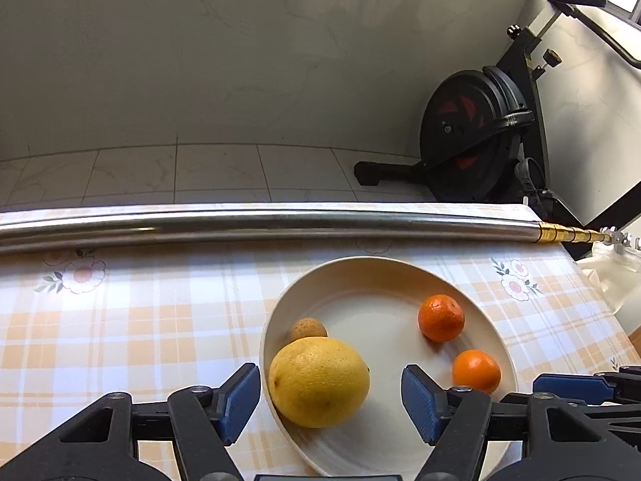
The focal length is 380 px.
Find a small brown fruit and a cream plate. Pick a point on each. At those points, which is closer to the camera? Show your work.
Small brown fruit: at (306, 327), depth ≈ 25.0 cm
Cream plate: at (367, 300), depth ≈ 30.6 cm
Depths: 25.0 < 30.6
Closer: small brown fruit
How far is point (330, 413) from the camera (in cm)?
19.5
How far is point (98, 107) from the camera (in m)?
0.977
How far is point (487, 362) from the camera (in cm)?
25.4
